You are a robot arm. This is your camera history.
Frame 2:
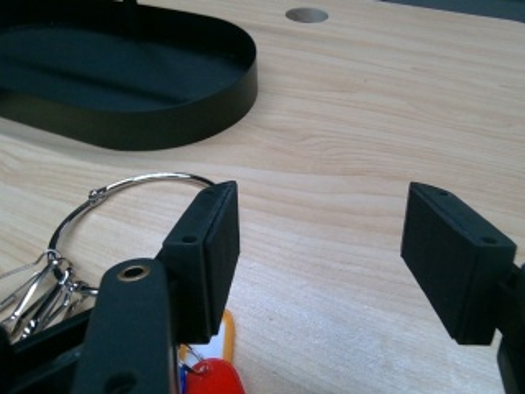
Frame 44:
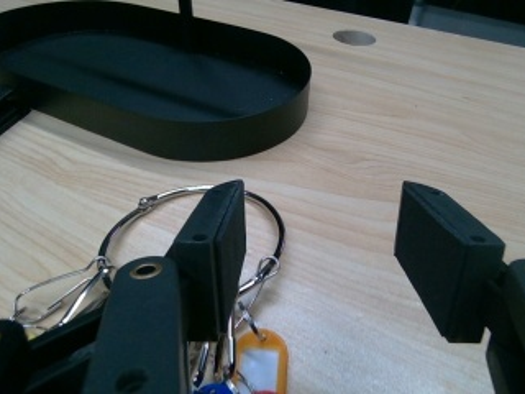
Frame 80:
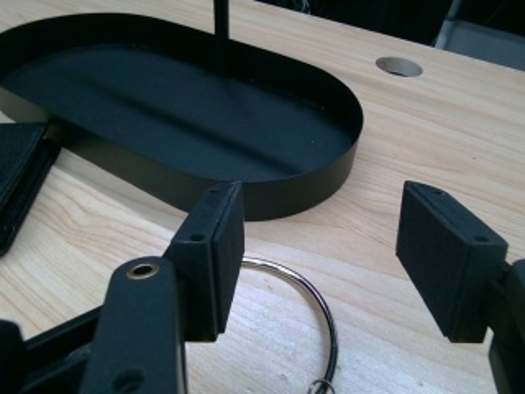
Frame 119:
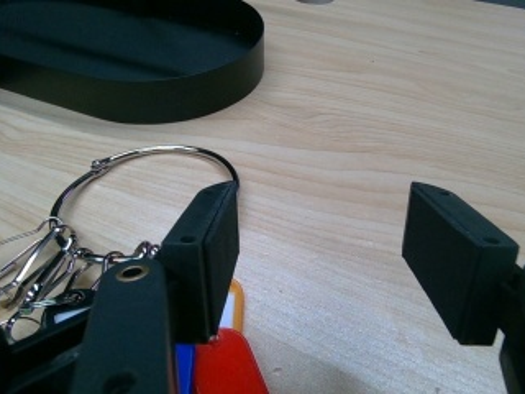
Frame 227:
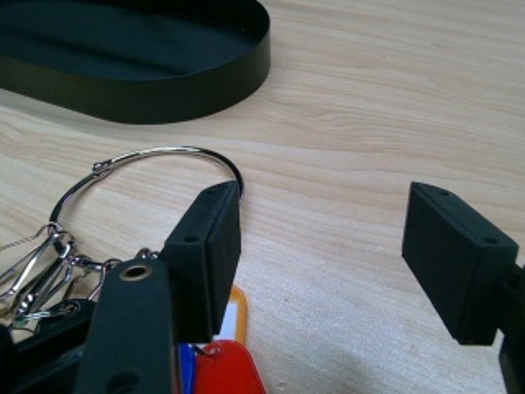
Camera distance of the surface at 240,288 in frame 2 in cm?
That's 16.6 centimeters.
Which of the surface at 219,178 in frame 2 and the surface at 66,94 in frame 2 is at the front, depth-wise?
I'd say the surface at 219,178 in frame 2.
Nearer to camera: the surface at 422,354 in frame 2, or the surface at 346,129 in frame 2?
The surface at 422,354 in frame 2, I think.
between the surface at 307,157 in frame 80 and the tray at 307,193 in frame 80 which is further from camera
Probably the surface at 307,157 in frame 80.
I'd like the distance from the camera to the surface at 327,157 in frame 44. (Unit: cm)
23.6 centimeters from the camera.
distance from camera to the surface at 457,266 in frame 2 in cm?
Somewhere near 7.6 centimeters.
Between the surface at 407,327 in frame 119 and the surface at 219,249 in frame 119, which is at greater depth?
The surface at 407,327 in frame 119, I'd say.
